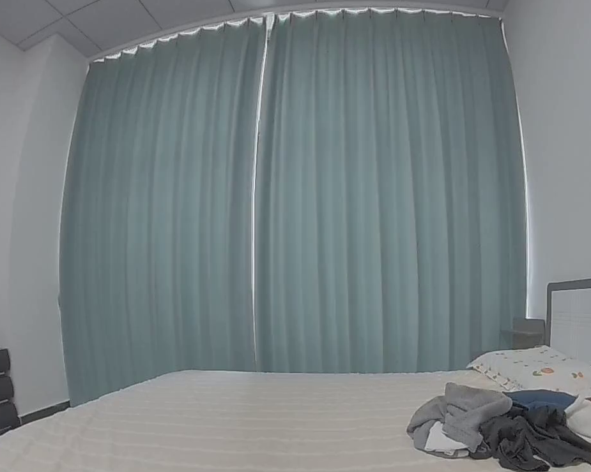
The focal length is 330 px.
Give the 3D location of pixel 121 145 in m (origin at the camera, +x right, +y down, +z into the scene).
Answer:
(-1.318, -0.725, 2.507)

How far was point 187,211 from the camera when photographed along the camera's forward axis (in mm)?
2256

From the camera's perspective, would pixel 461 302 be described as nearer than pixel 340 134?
Yes

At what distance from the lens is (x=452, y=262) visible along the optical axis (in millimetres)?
1839

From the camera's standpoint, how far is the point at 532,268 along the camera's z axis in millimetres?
1656

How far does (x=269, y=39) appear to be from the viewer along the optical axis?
2.411m

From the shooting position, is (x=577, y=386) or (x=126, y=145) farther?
(x=126, y=145)

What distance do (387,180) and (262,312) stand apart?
3.620 ft

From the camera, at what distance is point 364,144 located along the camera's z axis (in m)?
2.088

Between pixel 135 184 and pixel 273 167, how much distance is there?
1.027m

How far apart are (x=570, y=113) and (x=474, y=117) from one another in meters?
0.724

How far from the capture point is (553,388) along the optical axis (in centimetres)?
78.2

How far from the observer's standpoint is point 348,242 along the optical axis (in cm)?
198.6

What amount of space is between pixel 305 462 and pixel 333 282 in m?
1.405

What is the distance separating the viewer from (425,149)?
78.99 inches

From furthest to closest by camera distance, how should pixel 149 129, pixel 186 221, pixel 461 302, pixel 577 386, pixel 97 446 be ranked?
pixel 149 129
pixel 186 221
pixel 461 302
pixel 577 386
pixel 97 446

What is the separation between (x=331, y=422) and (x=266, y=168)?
1.690m

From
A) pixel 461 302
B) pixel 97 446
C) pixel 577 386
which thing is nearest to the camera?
pixel 97 446

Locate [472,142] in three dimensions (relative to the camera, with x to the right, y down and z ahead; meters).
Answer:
(1.081, -0.652, 1.958)

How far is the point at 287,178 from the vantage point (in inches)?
84.53

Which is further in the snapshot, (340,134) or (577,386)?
(340,134)

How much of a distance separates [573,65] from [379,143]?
117.3cm

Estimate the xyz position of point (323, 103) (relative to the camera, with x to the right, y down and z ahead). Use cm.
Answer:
(15.9, -87.8, 220.6)
